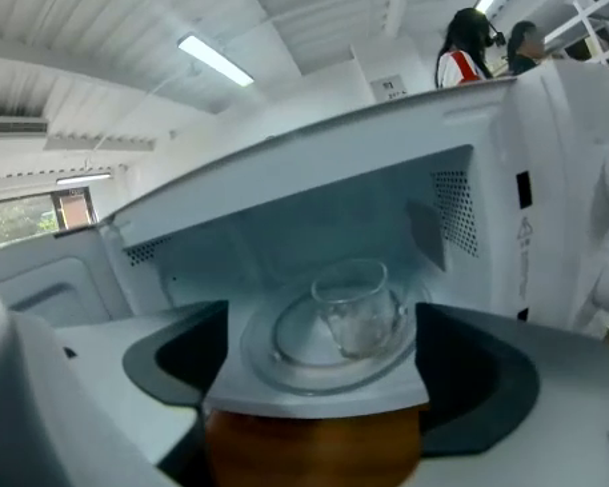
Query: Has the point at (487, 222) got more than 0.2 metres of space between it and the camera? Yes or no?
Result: No
